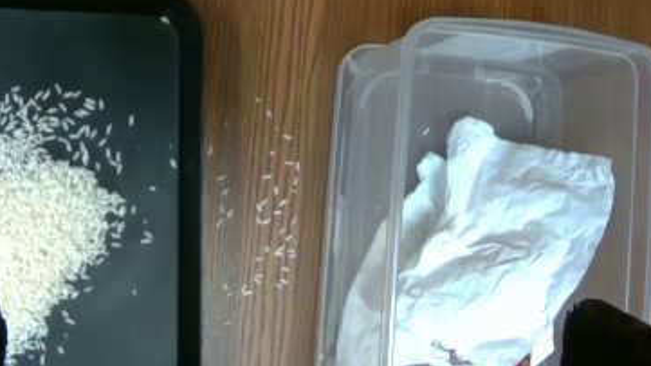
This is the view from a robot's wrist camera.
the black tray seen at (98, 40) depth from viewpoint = 15 inches
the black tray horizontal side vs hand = left
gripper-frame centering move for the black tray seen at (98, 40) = left: 5 inches; down: 2 inches
